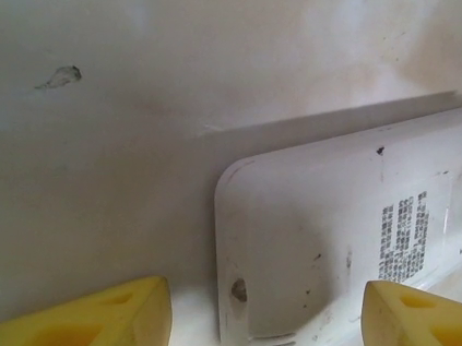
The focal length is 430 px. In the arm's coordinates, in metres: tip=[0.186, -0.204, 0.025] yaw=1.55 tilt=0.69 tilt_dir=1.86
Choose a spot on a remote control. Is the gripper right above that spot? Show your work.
Remote control: at (358, 238)
Going straight down, the gripper lands at: (267, 300)
Gap right in the image ≈ 0.023 m
Gap up in the image ≈ 0.010 m
Image right, in the arm's axes = (cos(yaw), sin(yaw)) = (cos(1.55), sin(1.55)) = (0.021, 1.000)
Image up, in the arm's axes = (-sin(yaw), cos(yaw)) = (-1.000, 0.021)
Move = gap right · image right + gap up · image up = 0.023 · (0.021, 1.000) + 0.010 · (-1.000, 0.021) = (-0.010, 0.023) m
Target = tip + move = (0.186, -0.204) + (-0.010, 0.023) = (0.176, -0.181) m
Length of the move = √((-0.010)² + 0.023²) = 0.025 m
Lined up (within 0.02 m)? 0.025 ≥ 0.02, so no
